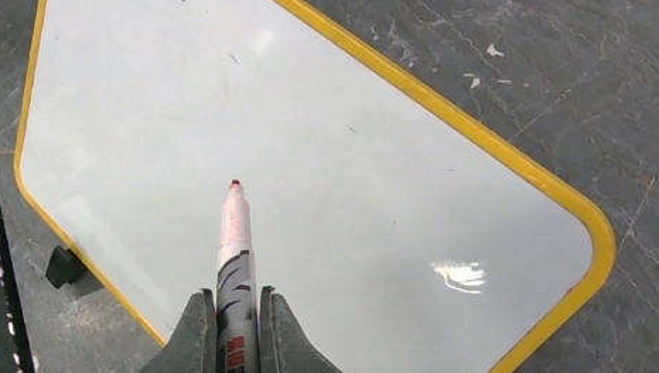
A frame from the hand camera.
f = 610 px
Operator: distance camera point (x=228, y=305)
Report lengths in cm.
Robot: 13 cm
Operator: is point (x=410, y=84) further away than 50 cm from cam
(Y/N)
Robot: N
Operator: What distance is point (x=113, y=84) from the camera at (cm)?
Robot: 30 cm
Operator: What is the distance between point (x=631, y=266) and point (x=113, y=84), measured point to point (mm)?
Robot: 299 mm
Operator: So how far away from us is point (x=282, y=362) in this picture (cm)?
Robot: 9 cm
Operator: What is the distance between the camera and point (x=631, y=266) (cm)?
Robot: 36 cm
